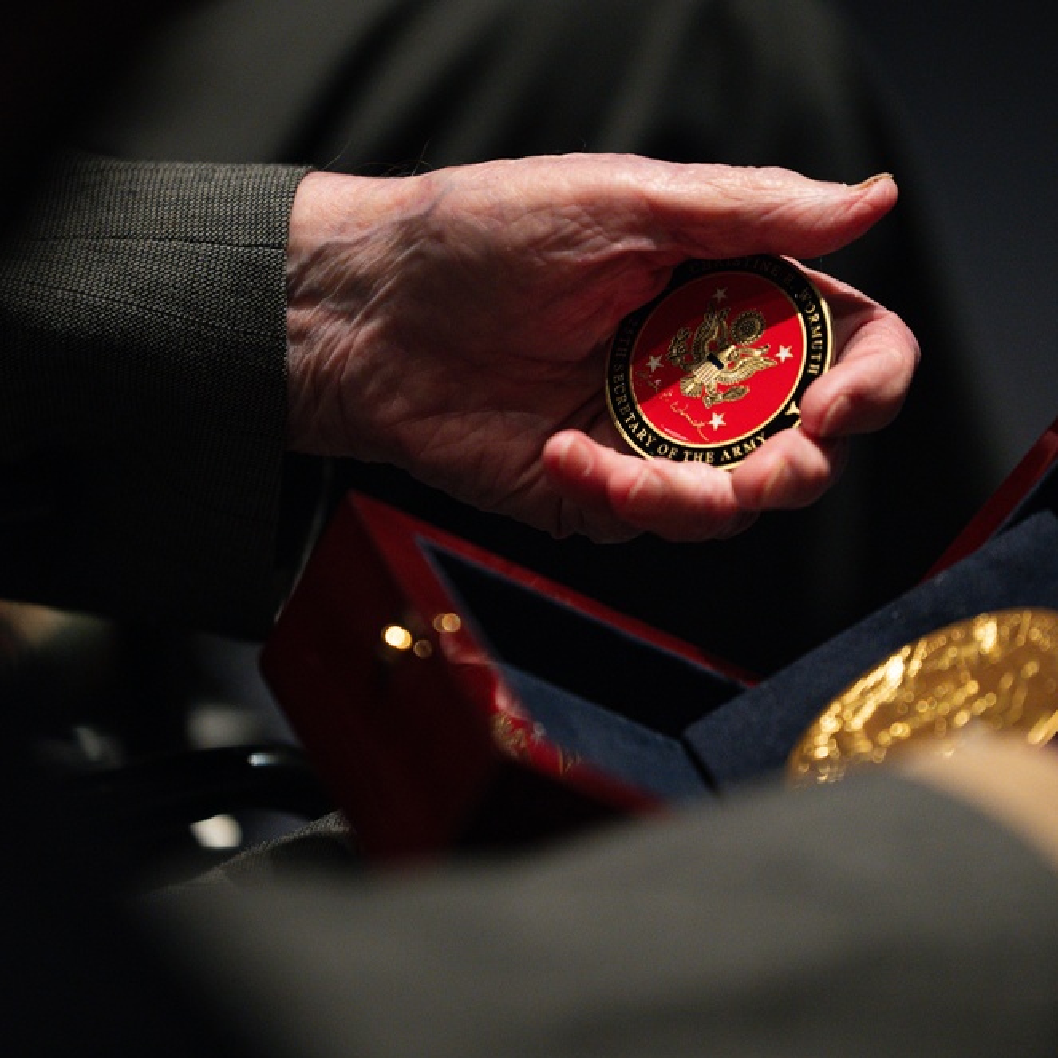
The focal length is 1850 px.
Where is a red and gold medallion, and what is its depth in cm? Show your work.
Position in the image: (718, 359)
Endpoints: (623, 433), (814, 286)
Size in the image = √((814 - 623)² + (433 - 286)²) = 241 px
Physical size ≈ 5.8 cm
Depth = focal length · physical size / size in the image = 1850 · 5.8 / 241 = 44.5 cm
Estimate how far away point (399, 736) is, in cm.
34.3
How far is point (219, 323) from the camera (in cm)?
45.7
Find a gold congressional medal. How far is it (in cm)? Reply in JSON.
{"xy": [955, 693], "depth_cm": 36.0}
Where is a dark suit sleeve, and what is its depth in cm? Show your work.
Position in the image: (123, 396)
Endpoints: (91, 607), (158, 163)
Size in the image = √((158 - 91)² + (607 - 163)²) = 449 px
Physical size ≈ 11.2 cm
Depth = focal length · physical size / size in the image = 1850 · 11.2 / 449 = 46.1 cm
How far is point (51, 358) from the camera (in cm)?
45.1
